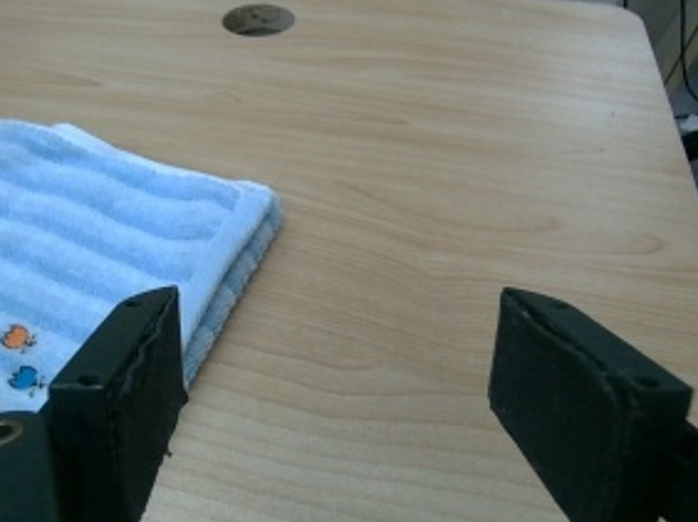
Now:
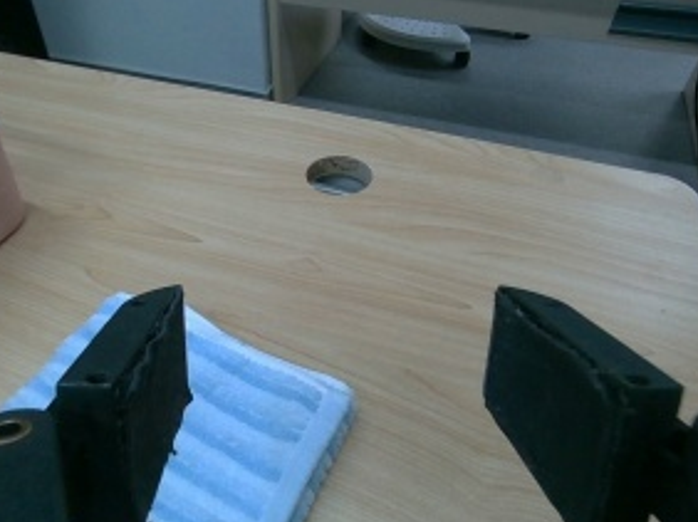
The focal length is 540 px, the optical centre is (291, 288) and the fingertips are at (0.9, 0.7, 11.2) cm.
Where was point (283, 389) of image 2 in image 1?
[194, 193]
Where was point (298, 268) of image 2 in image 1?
[214, 101]
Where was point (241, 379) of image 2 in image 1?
[142, 193]
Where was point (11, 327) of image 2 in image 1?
out of view
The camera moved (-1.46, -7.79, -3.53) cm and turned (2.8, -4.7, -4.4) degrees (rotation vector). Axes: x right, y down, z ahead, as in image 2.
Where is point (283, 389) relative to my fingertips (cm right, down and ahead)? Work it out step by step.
Match in image 1: (194, 193)
Lens distortion: small
Corrected for the turn = (194, 193) rotated by (-2.8, 4.7, 4.4) degrees = (246, 216)
Shift in y = 216 − 389 = -173 px
Pixels from centre = 216 − 288 = -72 px
Depth = (focal length × move down − pixels from centre × move ahead) ÷ shift = (540 × (-7.79) − (-72) × (-3.53)) ÷ (-173) = (-4206.6 − 254.16) ÷ (-173) = -4460.76 ÷ (-173) = 25.8 cm
Right of the camera = (x − centre x) × depth ÷ focal length = (283 − 291) × 25.8 ÷ 540 = -0.4 cm
Down from the camera = (y − centre y) × depth ÷ focal length = (389 − 288) × 25.8 ÷ 540 = 4.8 cm
From the fingertips = (right, down, depth) − fingertips = (-0.4, 4.8, 25.8) − (0.9, 0.7, 11.2) = (-1.3, 4.1, 14.6) cm
Between the fingers? no
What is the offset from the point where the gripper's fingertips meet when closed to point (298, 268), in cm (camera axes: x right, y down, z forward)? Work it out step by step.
Match in image 1: (214, 101)
Lens distortion: small
Corrected for the turn = (214, 101) rotated by (-2.8, 4.7, 4.4) degrees = (273, 128)
Shift in y = 128 − 268 = -140 px
Pixels from centre = 128 − 288 = -160 px
Depth = (focal length × move down − pixels from centre × move ahead) ÷ shift = (540 × (-7.79) − (-160) × (-3.53)) ÷ (-140) = (-4206.6 − 564.8) ÷ (-140) = -4771.4 ÷ (-140) = 34.1 cm
Right of the camera = (x − centre x) × depth ÷ focal length = (298 − 291) × 34.1 ÷ 540 = 0.4 cm
Down from the camera = (y − centre y) × depth ÷ focal length = (268 − 288) × 34.1 ÷ 540 = -1.3 cm
From the fingertips = (right, down, depth) − fingertips = (0.4, -1.3, 34.1) − (0.9, 0.7, 11.2) = (-0.5, -2.0, 22.9) cm
Between the fingers? no
